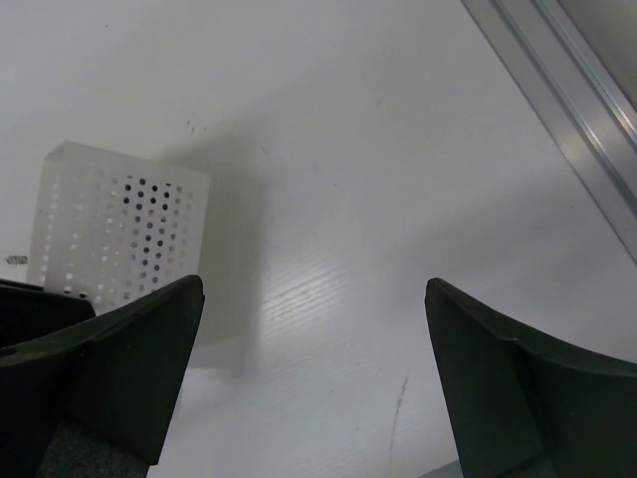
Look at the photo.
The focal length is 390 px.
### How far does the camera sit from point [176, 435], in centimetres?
39.3 cm.

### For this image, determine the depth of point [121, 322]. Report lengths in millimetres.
About 97 mm.

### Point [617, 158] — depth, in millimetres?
332 mm or so.

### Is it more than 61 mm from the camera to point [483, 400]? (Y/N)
Y

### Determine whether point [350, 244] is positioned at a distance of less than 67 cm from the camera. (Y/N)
Y

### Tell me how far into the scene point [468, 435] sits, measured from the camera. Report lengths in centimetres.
It's roughly 10.4 cm from the lens.

